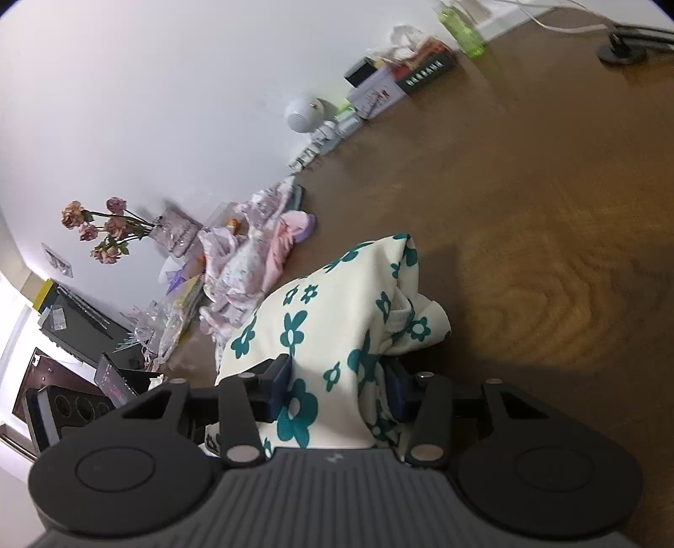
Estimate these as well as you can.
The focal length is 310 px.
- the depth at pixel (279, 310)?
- 0.16 m
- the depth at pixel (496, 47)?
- 0.32 m
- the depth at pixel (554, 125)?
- 0.18 m
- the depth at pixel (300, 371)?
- 0.13 m
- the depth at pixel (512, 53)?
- 0.28 m
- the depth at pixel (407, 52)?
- 0.41 m
